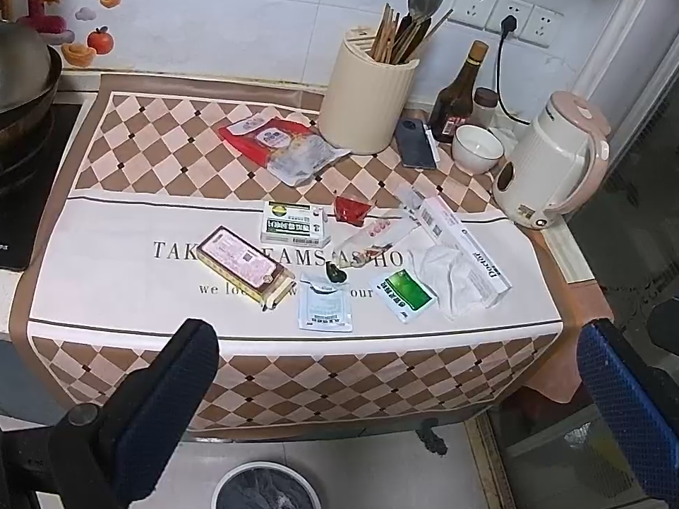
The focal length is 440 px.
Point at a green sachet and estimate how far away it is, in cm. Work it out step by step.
Position in the image: (402, 294)
Endpoints: (389, 275), (420, 311)
Size in pixels = √((420 − 389)² + (311 − 275)²) = 48 px
Physical size ≈ 7.2 cm
Depth = focal length × physical size / size in pixels = 440 × 7.2 / 48 = 66.0 cm
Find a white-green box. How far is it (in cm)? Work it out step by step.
Position in the image: (295, 224)
Endpoints: (262, 222), (326, 227)
Size in pixels = √((326 − 262)² + (227 − 222)²) = 64 px
Physical size ≈ 10.1 cm
Depth = focal length × physical size / size in pixels = 440 × 10.1 / 64 = 69.4 cm
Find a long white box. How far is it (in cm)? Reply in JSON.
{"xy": [464, 241], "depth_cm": 75.0}
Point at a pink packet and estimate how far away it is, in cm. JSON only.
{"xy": [242, 262], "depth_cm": 58.4}
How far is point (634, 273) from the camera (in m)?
0.845
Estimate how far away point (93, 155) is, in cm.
61.5
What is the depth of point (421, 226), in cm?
74.6
